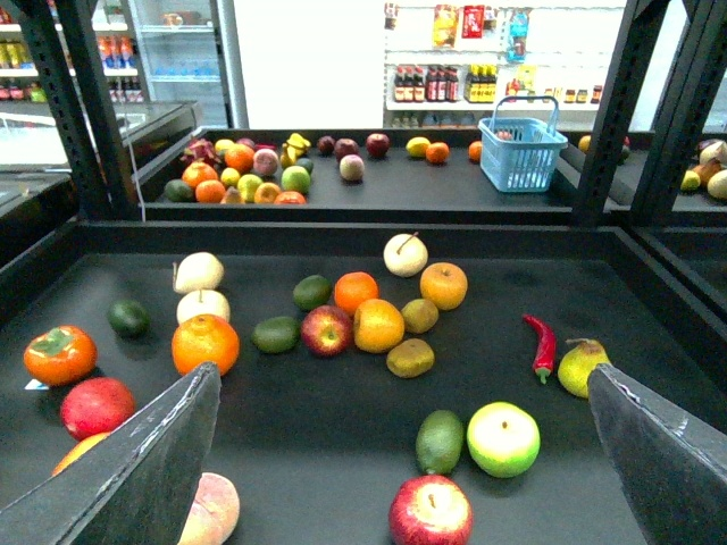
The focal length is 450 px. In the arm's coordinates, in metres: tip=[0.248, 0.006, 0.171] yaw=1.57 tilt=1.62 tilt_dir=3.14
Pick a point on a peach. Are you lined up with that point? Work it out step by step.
Peach: pixel (210, 509)
Where the gripper would land, going straight down: below the image
Error right in the image: about -0.166 m
Error up in the image: about 0.208 m
Image right, in the arm's axes = (cos(yaw), sin(yaw)) = (cos(1.57), sin(1.57)) = (0.001, 1.000)
Image up, in the arm's axes = (-sin(yaw), cos(yaw)) = (-1.000, 0.001)
Move = error right * image right + error up * image up = -0.166 * (0.001, 1.000) + 0.208 * (-1.000, 0.001) = (-0.208, -0.166) m
Target = tip + move = (0.248, 0.006) + (-0.208, -0.166) = (0.040, -0.160) m
Distance to move = sqrt((-0.208)^2 + (-0.166)^2) = 0.266 m
Lined up (within 0.02 m)? 0.266 >= 0.02, so no
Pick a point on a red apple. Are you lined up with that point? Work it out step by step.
Red apple: pixel (431, 512)
Where the gripper would land, going straight down: below the image
Error right in the image: about 0.050 m
Error up in the image: about 0.204 m
Image right, in the arm's axes = (cos(yaw), sin(yaw)) = (cos(1.57), sin(1.57)) = (0.001, 1.000)
Image up, in the arm's axes = (-sin(yaw), cos(yaw)) = (-1.000, 0.001)
Move = error right * image right + error up * image up = 0.050 * (0.001, 1.000) + 0.204 * (-1.000, 0.001) = (-0.204, 0.050) m
Target = tip + move = (0.248, 0.006) + (-0.204, 0.050) = (0.044, 0.056) m
Distance to move = sqrt((-0.204)^2 + 0.050^2) = 0.210 m
Lined up (within 0.02 m)? 0.210 >= 0.02, so no
